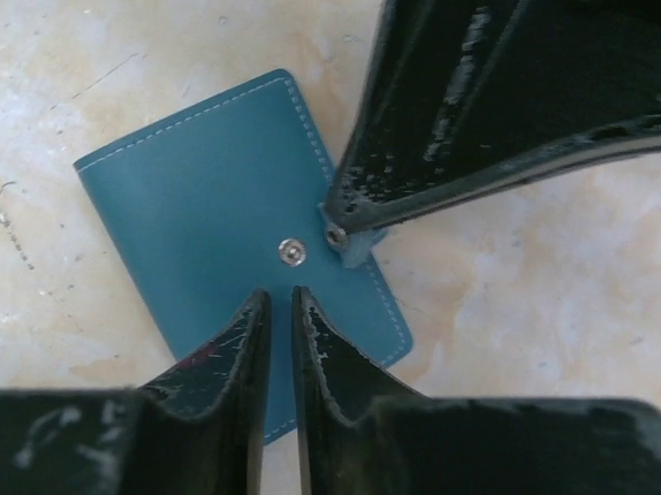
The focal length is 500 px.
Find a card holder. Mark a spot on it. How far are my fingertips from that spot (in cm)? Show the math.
Where the fingertips would meet: pixel (280, 301), depth ≈ 14.9 cm
Card holder: pixel (206, 185), depth ≈ 14.8 cm
Ahead = object depth - fingertip depth = 14.8 - 14.9 = -0.1 cm
Right of the fingertips ≈ -2.2 cm
Down from the fingertips ≈ -3.4 cm
Straight-line distance = √(ahead² + right² + down²) = √((-0.1)² + (-2.2)² + (-3.4)²) = 4.1 cm
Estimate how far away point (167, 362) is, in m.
0.168
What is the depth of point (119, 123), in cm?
16.0
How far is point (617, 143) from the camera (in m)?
0.089
